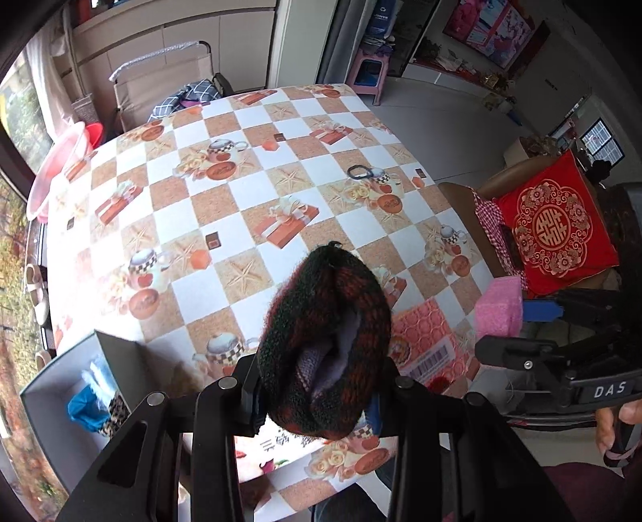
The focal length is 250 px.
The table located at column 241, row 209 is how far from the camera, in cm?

Approx. 34.7 centimeters

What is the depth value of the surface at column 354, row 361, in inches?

Approx. 2.9 inches

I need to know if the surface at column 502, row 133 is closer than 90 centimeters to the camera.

No

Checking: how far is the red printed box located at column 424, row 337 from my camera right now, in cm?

Approx. 17.5 centimeters

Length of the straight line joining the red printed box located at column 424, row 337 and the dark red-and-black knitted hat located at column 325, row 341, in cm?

Approx. 12.8 centimeters

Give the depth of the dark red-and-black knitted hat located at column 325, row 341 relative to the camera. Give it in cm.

Approx. 8.2 centimeters

